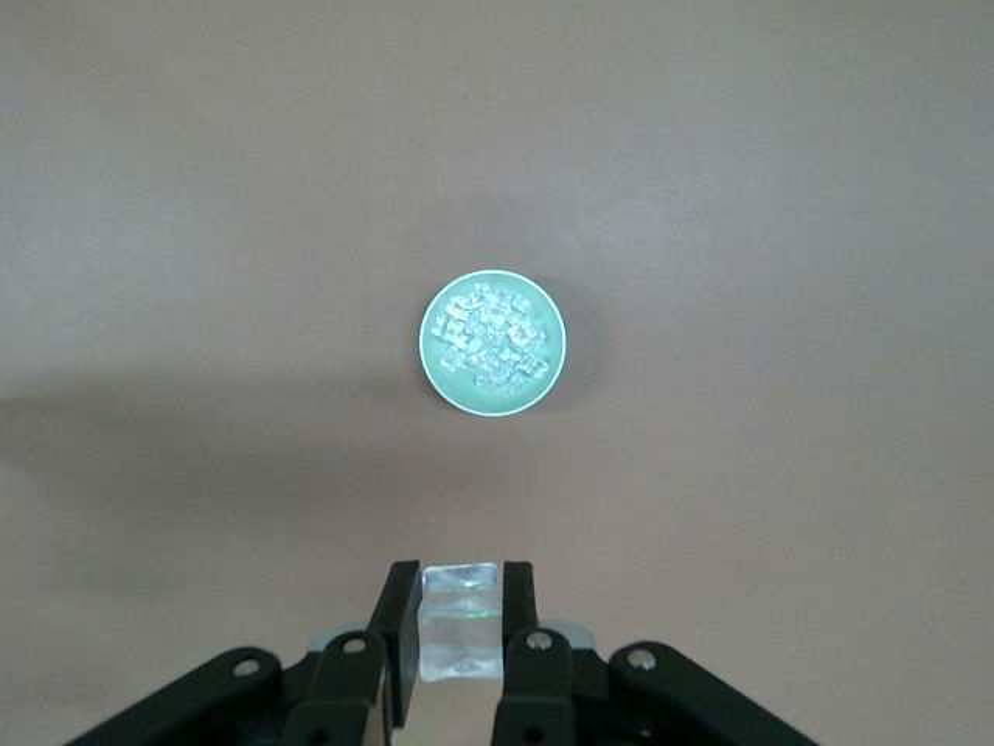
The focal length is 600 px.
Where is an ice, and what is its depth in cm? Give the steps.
Location: (460, 605)
Endpoints: (458, 565), (462, 676)
Span in the image = sqrt((462 - 458)^2 + (676 - 565)^2) = 111 px
Physical span: about 2.5 cm
Depth = focal length * physical span / span in the image = 600 * 2.5 / 111 = 13.5 cm
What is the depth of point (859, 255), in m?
0.574
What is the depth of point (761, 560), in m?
0.624
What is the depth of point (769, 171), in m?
0.567
